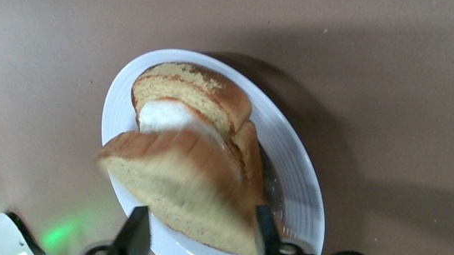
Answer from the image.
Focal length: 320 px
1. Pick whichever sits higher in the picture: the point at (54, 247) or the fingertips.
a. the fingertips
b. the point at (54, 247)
a
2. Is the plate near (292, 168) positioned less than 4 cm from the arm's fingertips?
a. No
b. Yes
a
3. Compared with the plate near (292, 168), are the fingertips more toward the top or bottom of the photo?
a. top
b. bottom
b
